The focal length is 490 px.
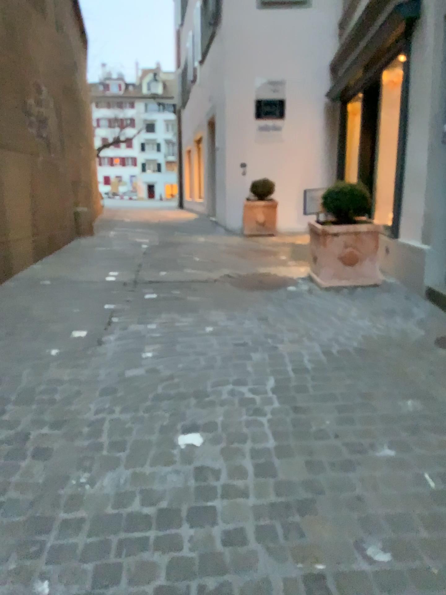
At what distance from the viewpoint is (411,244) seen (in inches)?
173

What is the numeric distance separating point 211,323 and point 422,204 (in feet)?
7.09

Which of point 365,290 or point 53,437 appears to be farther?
point 365,290

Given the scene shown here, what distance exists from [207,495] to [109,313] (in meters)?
2.27

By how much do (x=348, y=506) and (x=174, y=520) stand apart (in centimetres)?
61

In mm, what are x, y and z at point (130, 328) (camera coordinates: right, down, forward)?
(-660, 264, 3510)

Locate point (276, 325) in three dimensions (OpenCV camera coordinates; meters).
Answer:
(0.39, 0.25, 3.48)

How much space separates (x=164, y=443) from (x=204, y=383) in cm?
58

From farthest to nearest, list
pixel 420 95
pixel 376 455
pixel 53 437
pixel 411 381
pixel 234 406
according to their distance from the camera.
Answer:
pixel 420 95 > pixel 411 381 > pixel 234 406 > pixel 53 437 > pixel 376 455

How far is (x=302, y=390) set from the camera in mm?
2543

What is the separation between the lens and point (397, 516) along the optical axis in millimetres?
1672

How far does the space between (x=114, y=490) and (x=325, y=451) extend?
86 centimetres

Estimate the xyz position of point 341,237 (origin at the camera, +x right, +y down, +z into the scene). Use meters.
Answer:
(1.06, -0.48, 4.32)

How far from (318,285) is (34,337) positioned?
2471 mm

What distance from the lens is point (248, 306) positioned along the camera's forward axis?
12.9 feet

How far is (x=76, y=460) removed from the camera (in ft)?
6.59

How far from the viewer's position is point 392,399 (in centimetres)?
242

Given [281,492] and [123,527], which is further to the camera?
[281,492]

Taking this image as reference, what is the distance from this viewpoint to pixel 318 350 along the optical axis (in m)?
3.02

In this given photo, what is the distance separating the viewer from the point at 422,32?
4.07m

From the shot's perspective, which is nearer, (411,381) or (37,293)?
(411,381)

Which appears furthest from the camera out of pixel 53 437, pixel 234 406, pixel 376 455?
pixel 234 406

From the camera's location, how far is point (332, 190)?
4559 millimetres
